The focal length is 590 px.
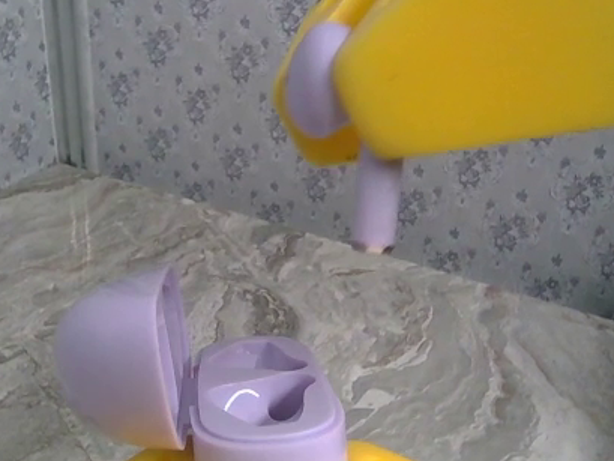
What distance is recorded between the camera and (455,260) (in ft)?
2.389

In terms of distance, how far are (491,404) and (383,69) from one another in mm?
466

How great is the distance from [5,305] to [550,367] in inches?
19.52

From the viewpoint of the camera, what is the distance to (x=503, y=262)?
70.8cm

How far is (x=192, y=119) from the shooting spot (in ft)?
2.522

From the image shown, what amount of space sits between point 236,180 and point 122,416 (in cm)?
72.5

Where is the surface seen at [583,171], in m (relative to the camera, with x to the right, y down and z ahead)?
(0.288, -0.061, 0.640)

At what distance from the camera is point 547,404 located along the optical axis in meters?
0.495

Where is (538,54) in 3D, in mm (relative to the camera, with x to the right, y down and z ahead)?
(26, -20, 70)

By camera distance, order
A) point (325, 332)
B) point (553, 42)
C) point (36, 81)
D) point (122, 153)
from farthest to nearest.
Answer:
point (122, 153), point (36, 81), point (325, 332), point (553, 42)

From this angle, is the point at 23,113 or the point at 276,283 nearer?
the point at 276,283

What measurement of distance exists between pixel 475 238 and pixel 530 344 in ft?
0.571

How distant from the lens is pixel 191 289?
0.573 metres

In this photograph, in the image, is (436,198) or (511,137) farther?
(436,198)

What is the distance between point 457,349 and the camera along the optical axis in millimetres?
544

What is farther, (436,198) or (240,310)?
(436,198)

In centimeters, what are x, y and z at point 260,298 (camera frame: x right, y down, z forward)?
(-4.6, 6.6, 57.5)

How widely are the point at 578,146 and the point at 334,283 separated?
0.289 m

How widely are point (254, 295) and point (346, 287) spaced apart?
9.7cm

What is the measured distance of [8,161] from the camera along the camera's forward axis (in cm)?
73.3

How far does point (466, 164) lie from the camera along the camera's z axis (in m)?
0.678

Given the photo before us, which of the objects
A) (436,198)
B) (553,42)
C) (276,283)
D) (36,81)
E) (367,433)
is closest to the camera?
(553,42)

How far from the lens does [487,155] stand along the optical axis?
0.665 metres
